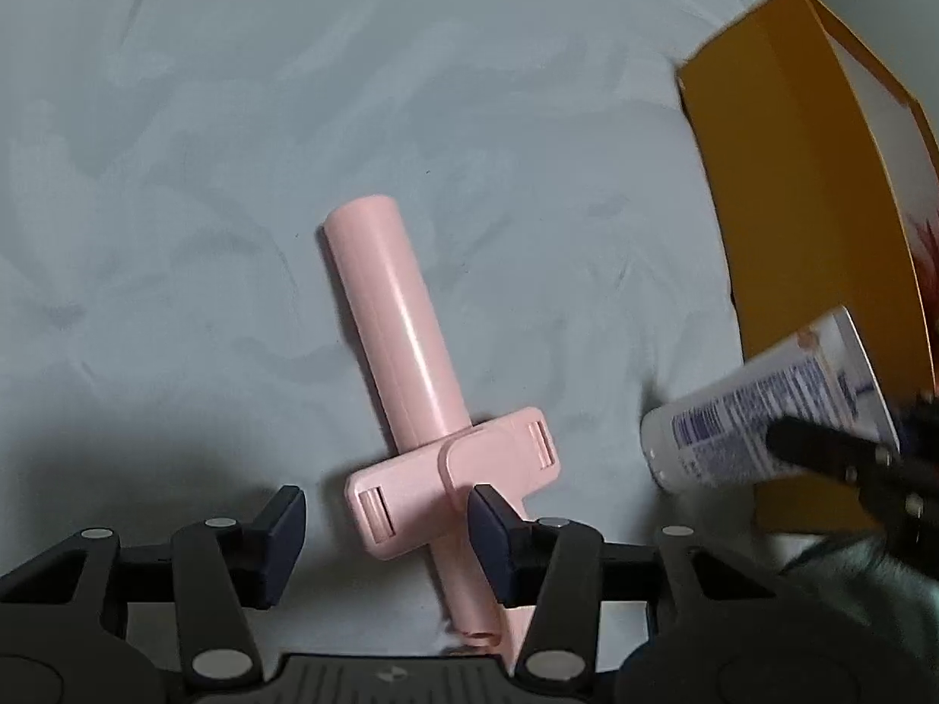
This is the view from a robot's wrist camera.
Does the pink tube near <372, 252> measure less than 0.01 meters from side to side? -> no
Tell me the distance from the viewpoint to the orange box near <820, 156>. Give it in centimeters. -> Roughly 21.0 centimeters.
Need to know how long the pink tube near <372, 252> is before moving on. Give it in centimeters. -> About 7.9 centimeters.
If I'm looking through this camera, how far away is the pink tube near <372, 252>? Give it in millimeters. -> About 172 millimeters.
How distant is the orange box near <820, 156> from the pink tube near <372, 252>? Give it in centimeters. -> Just about 23.1 centimeters.
